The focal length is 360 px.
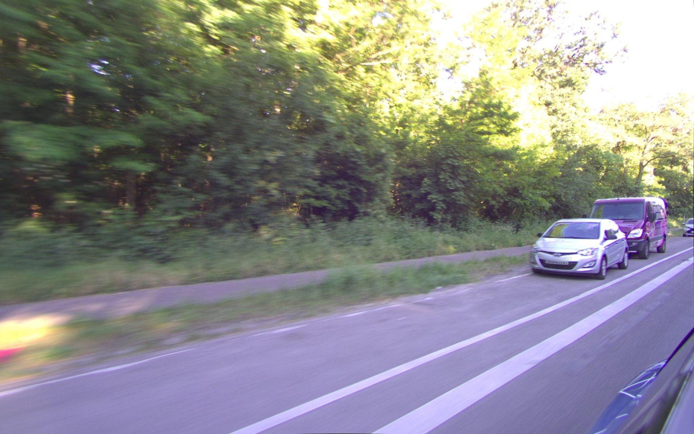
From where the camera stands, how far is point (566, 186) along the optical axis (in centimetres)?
2248

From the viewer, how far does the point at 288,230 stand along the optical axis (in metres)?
10.9

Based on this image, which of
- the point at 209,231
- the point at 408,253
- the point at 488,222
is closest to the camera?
the point at 209,231

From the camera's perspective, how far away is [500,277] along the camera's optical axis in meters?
9.08

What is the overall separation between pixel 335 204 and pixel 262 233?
474 cm

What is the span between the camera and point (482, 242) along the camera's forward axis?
16.1 meters

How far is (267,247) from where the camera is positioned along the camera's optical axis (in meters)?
9.46

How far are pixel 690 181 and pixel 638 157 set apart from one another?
19416 mm

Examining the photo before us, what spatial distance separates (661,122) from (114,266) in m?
54.8

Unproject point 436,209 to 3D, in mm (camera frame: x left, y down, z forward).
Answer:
(-4238, -127, 16186)

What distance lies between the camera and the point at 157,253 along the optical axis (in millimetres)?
8443

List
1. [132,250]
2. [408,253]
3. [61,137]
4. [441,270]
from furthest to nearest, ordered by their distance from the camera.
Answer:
[408,253] → [441,270] → [132,250] → [61,137]

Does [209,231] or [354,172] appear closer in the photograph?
[209,231]

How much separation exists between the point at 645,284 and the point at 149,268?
1086 cm

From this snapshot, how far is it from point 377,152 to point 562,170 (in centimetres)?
1595

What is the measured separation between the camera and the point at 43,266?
698cm

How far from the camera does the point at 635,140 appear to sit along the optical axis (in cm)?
4222

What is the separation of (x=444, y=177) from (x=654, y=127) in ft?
143

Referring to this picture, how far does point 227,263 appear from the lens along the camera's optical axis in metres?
8.72

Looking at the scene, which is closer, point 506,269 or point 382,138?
point 506,269

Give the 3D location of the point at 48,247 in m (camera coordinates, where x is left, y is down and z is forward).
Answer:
(6.18, 0.70, 7.55)

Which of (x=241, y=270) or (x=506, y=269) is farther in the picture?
(x=506, y=269)

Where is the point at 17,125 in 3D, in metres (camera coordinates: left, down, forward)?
(6.02, -1.55, 6.65)
